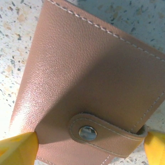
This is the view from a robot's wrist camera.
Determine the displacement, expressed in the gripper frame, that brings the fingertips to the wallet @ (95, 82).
Right by 0.2 cm, up by 4.4 cm and back by 0.6 cm.

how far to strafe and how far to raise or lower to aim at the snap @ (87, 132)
Left by 0.2 cm and up by 1.6 cm.

